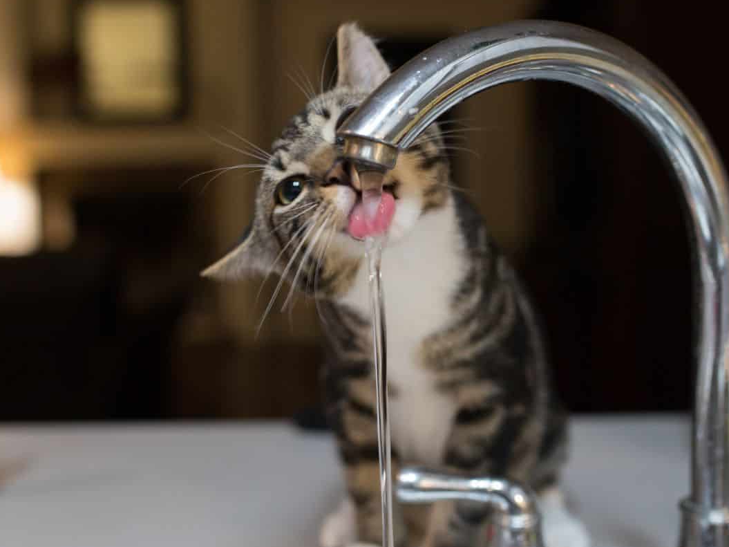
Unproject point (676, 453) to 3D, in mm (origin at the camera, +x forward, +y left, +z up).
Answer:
(945, -310, -178)

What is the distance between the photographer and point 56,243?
213 inches

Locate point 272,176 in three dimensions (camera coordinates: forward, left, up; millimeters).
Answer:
(577, 55, 58)

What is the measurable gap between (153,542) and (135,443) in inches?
11.4

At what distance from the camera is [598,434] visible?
3.36 feet

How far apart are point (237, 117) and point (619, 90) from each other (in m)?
4.88

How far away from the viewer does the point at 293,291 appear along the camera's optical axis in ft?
1.96

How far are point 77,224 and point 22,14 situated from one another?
1174 mm

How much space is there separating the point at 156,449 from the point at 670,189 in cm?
198

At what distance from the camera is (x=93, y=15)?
5.34 metres

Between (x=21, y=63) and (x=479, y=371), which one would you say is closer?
(x=479, y=371)

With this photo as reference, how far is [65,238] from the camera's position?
5.47 metres

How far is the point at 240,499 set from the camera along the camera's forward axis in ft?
2.75

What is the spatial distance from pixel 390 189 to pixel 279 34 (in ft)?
16.8

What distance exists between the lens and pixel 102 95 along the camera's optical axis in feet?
17.7

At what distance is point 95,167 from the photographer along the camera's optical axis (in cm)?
538

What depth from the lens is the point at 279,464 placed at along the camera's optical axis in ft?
3.08

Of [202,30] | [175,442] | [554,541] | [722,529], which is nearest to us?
[722,529]

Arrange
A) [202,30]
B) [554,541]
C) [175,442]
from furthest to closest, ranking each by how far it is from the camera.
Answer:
[202,30] → [175,442] → [554,541]

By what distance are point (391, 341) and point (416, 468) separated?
0.34 ft

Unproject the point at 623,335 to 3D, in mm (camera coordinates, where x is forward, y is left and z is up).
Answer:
(2861, -775, -184)

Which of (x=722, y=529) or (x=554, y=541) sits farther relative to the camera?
(x=554, y=541)

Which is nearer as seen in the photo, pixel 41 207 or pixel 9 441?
pixel 9 441
